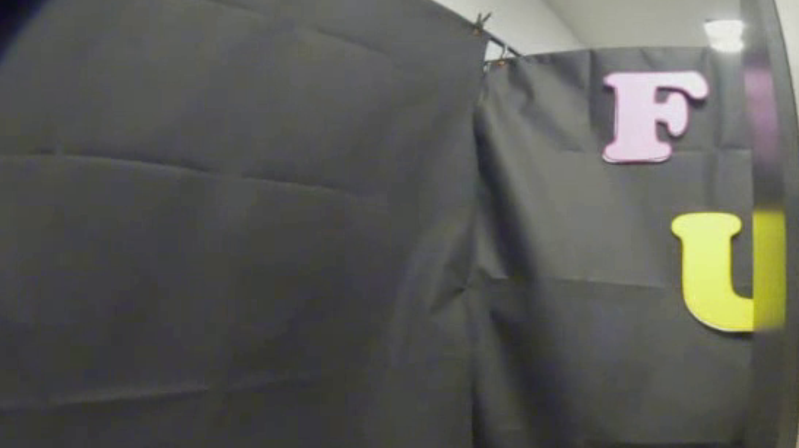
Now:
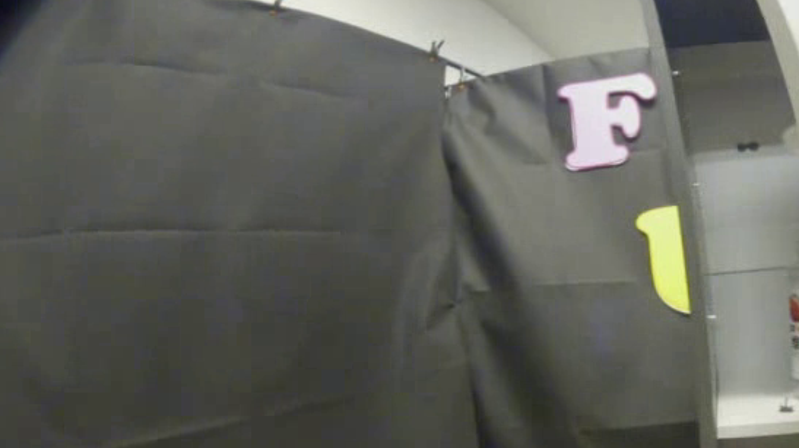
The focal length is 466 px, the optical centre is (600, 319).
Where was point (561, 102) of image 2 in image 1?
[606, 91]
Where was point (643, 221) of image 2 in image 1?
[679, 224]
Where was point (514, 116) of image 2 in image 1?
[554, 99]
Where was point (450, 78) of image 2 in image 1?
[491, 53]
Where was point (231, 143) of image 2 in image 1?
[255, 83]
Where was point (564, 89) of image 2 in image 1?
[611, 78]
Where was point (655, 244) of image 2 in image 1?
[689, 250]
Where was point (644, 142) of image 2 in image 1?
[689, 142]
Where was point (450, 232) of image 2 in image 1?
[471, 211]
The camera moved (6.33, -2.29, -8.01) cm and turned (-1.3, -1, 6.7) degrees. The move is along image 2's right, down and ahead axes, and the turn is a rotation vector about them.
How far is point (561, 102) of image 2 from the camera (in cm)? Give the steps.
Same point in image 1: (606, 91)
Lens distortion: too large to triangulate
Depth: about 119.1 cm
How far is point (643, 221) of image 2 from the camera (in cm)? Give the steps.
Same point in image 1: (679, 224)
Lens distortion: too large to triangulate
Depth: about 110.9 cm
